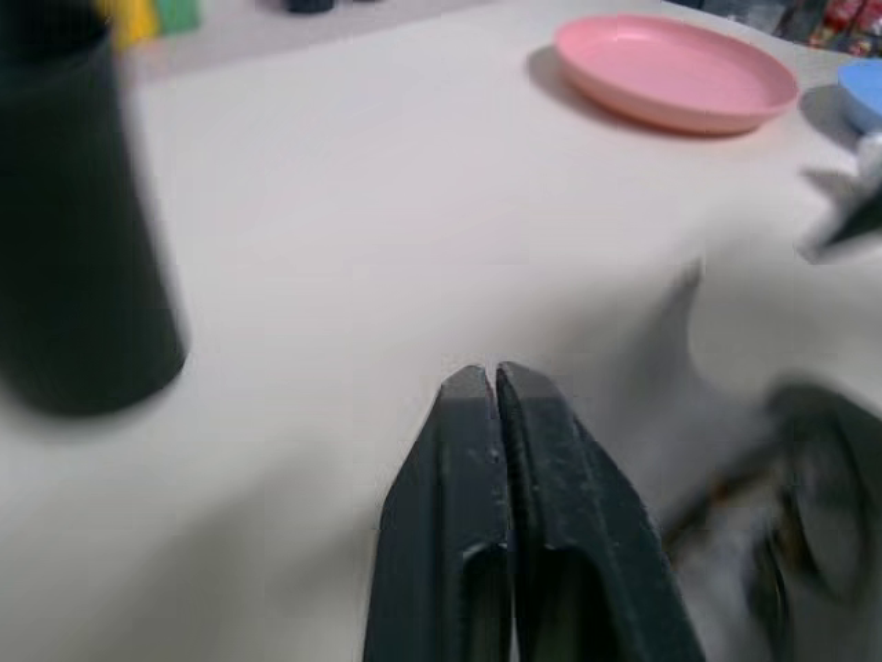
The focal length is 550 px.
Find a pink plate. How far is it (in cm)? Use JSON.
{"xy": [681, 55], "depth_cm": 48.0}
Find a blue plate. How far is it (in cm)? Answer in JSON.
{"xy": [859, 109], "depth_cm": 40.0}
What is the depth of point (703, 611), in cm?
14.8
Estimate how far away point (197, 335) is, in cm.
21.5
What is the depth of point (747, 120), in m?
0.382
